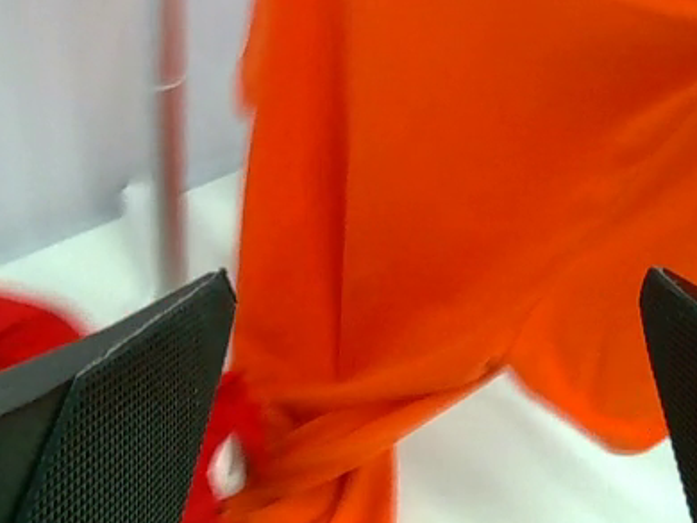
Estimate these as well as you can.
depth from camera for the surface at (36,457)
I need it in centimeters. I'd estimate 8.7 cm.
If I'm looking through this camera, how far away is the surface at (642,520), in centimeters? Estimated at 52.9 cm.
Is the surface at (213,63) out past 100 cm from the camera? No.
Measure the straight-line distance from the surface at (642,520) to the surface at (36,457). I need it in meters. Around 0.544 m.
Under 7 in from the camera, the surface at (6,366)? No.
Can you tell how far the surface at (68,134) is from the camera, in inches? 27.3 in.
